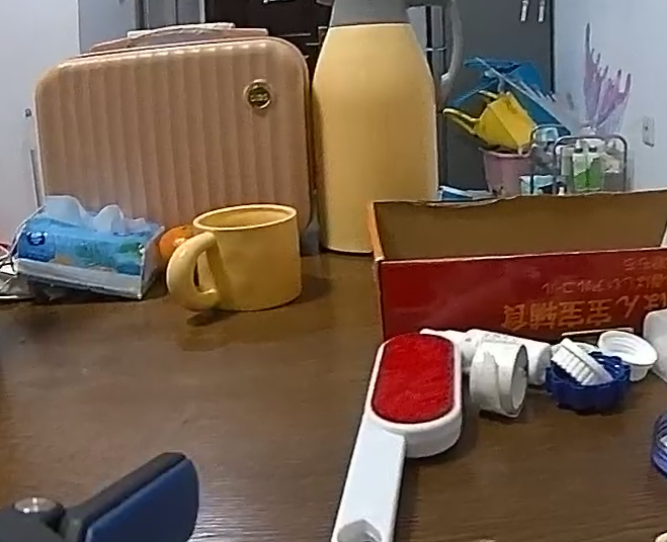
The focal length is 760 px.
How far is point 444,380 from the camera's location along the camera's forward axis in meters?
0.44

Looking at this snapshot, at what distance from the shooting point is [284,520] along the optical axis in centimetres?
36.1

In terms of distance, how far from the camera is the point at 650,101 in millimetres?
2069

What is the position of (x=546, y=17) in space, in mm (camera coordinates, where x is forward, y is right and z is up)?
(3162, 927, 1142)

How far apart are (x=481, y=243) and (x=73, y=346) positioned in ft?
1.33

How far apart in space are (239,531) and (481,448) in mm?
145

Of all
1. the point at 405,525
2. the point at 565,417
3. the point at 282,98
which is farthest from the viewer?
the point at 282,98

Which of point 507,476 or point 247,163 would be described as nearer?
point 507,476

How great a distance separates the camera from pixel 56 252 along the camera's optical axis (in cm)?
70.1

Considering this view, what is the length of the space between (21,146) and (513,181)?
2.02 meters

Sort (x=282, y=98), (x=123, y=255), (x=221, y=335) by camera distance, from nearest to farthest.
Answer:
(x=221, y=335) < (x=123, y=255) < (x=282, y=98)

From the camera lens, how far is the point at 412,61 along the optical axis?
79.6cm

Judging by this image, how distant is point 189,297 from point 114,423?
0.584 feet

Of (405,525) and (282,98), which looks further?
(282,98)

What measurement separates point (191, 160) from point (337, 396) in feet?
1.30

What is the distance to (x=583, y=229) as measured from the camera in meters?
0.75

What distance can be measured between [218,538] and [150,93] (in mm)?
550

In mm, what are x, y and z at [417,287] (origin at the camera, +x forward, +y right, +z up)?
(532, 59, -12)

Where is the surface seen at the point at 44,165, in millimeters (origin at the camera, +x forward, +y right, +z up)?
(800, -327, 117)

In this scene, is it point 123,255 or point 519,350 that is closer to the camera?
point 519,350

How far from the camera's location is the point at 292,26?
4849 mm

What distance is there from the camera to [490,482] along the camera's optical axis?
377 millimetres

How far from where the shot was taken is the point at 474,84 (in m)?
3.10
